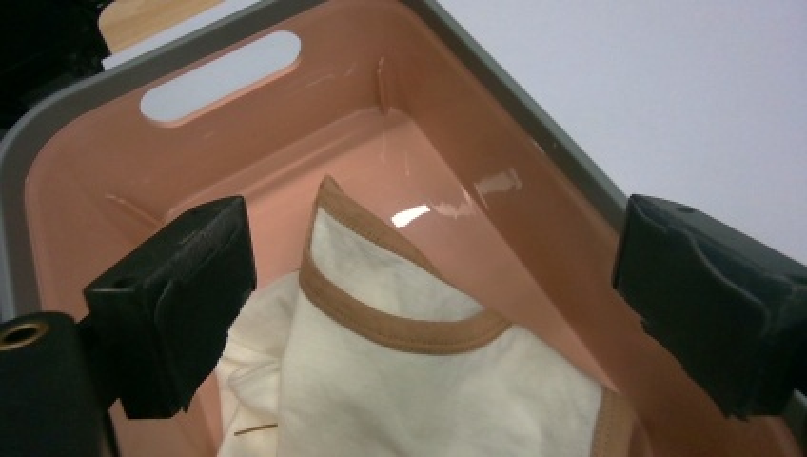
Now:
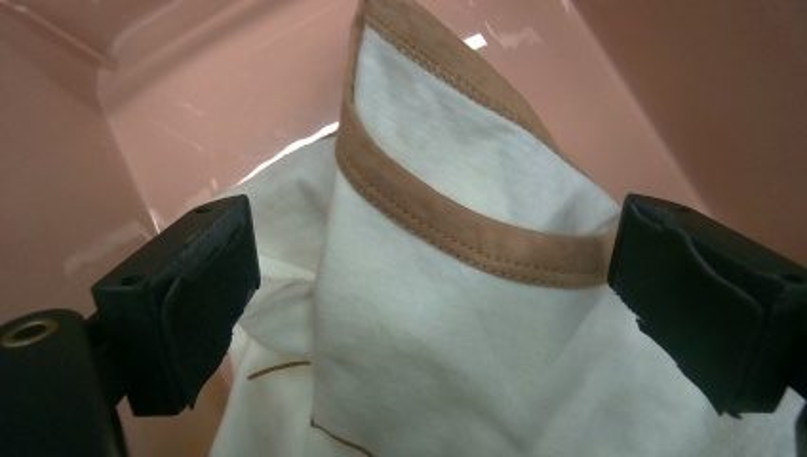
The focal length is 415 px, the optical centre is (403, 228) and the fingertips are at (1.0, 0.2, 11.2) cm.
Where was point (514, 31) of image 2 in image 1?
[436, 205]
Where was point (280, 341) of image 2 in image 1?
[257, 401]
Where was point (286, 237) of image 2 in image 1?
[268, 336]
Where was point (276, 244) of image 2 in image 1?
[262, 342]
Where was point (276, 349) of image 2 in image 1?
[255, 408]
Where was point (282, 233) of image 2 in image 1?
[266, 333]
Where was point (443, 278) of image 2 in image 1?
[359, 351]
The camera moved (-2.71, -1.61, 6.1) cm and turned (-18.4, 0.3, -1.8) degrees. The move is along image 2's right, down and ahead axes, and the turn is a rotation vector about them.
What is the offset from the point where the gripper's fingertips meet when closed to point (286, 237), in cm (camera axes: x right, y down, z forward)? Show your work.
Same point in image 1: (268, 336)
Lens distortion: small
Corrected for the turn = (268, 336) rotated by (18.4, -0.3, 1.8) degrees = (268, 196)
Parallax in y = 196 − 237 = -41 px
Pixels from centre = 196 − 228 = -32 px
Depth = (focal length × move down − pixels from centre × move ahead) / parallax = (415 × (-1.61) − (-32) × 6.1) / (-41) = (-668.15 − (-195.2)) / (-41) = -472.95 / (-41) = 11.5 cm
Right of the camera = (x − centre x) × depth / focal length = (286 − 403) × 11.5 / 415 = -3.2 cm
Down from the camera = (y − centre y) × depth / focal length = (237 − 228) × 11.5 / 415 = 0.2 cm
Offset = (right, down, depth) − fingertips = (-3.2, 0.2, 11.5) − (1.0, 0.2, 11.2) = (-4.2, 0.0, 0.3) cm
Would the fingertips close on that exact spot? maybe
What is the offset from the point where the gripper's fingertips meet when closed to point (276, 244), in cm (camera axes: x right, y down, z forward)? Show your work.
Same point in image 1: (262, 342)
Lens distortion: small
Corrected for the turn = (262, 342) rotated by (18.4, -0.3, 1.8) degrees = (263, 202)
Parallax in y = 202 − 244 = -42 px
Pixels from centre = 202 − 228 = -26 px
Depth = (focal length × move down − pixels from centre × move ahead) / parallax = (415 × (-1.61) − (-26) × 6.1) / (-42) = (-668.15 − (-158.6)) / (-42) = -509.55 / (-42) = 12.1 cm
Right of the camera = (x − centre x) × depth / focal length = (276 − 403) × 12.1 / 415 = -3.7 cm
Down from the camera = (y − centre y) × depth / focal length = (244 − 228) × 12.1 / 415 = 0.5 cm
Offset = (right, down, depth) − fingertips = (-3.7, 0.5, 12.1) − (1.0, 0.2, 11.2) = (-4.7, 0.3, 0.9) cm
Would the fingertips close on that exact spot? maybe
